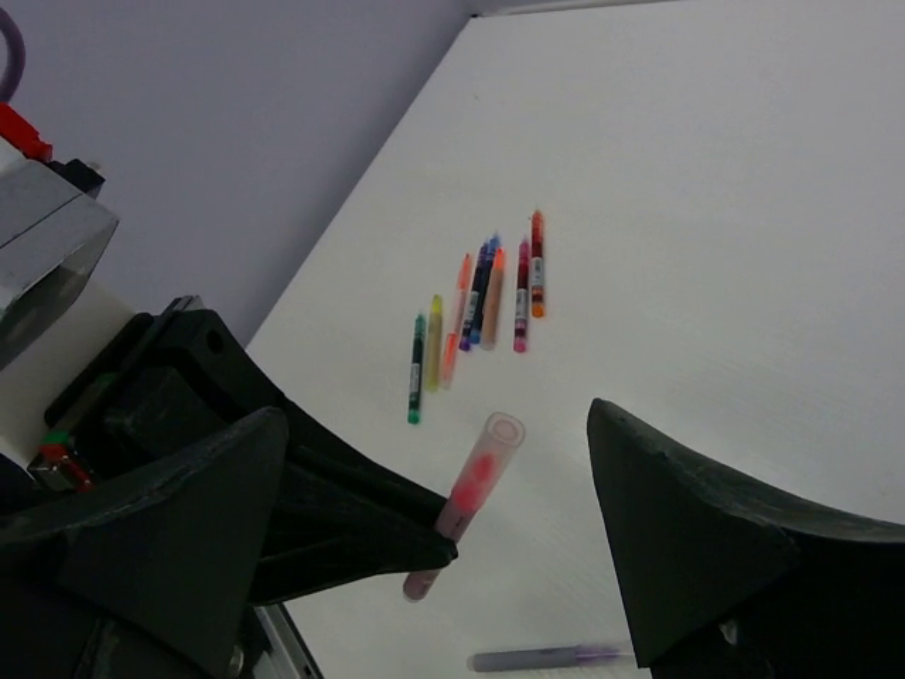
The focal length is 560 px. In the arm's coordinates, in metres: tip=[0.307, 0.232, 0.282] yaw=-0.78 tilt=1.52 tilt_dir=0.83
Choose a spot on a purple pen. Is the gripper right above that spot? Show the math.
Purple pen: pixel (586, 654)
Going straight down, the gripper lands at: (503, 460)
Error right in the image ≈ -0.074 m, ignoring height (the point only appears right of the landing spot because of the viewpoint)
Error up in the image ≈ -0.027 m
Image right, in the arm's axes = (cos(yaw), sin(yaw)) = (cos(-0.78), sin(-0.78)) = (0.711, -0.703)
Image up, in the arm's axes = (-sin(yaw), cos(yaw)) = (0.703, 0.711)
Move = error right × image right + error up × image up = -0.074 × (0.711, -0.703) + (-0.027) × (0.703, 0.711) = (-0.072, 0.033) m
New position = tip + move = (0.307, 0.232) + (-0.072, 0.033) = (0.235, 0.265) m
Length of the move = √((-0.072)² + 0.033²) = 0.079 m
Lined up (within 0.02 m)? 0.079 ≥ 0.02, so no
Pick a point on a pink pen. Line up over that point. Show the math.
Pink pen: pixel (501, 437)
Going straight down, the gripper lands at: (503, 460)
Error right in the image ≈ 0.001 m
Error up in the image ≈ 0.006 m
Image right, in the arm's axes = (cos(yaw), sin(yaw)) = (cos(-0.78), sin(-0.78)) = (0.711, -0.703)
Image up, in the arm's axes = (-sin(yaw), cos(yaw)) = (0.703, 0.711)
Move = error right × image right + error up × image up = 0.001 × (0.711, -0.703) + 0.006 × (0.703, 0.711) = (0.005, 0.004) m
New position = tip + move = (0.307, 0.232) + (0.005, 0.004) = (0.312, 0.236) m
Length of the move = √(0.005² + 0.004²) = 0.006 m
Lined up before moving (within 0.02 m)? 0.006 < 0.02, so yes
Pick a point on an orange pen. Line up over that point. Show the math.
Orange pen: pixel (450, 352)
Going straight down, the gripper lands at: (503, 460)
Error right in the image ≈ -0.167 m
Error up in the image ≈ 0.227 m
Image right, in the arm's axes = (cos(yaw), sin(yaw)) = (cos(-0.78), sin(-0.78)) = (0.711, -0.703)
Image up, in the arm's axes = (-sin(yaw), cos(yaw)) = (0.703, 0.711)
Move = error right × image right + error up × image up = -0.167 × (0.711, -0.703) + 0.227 × (0.703, 0.711) = (0.041, 0.279) m
New position = tip + move = (0.307, 0.232) + (0.041, 0.279) = (0.348, 0.511) m
Length of the move = √(0.041² + 0.279²) = 0.282 m
Lined up before moving (within 0.02 m)? 0.282 ≥ 0.02, so no
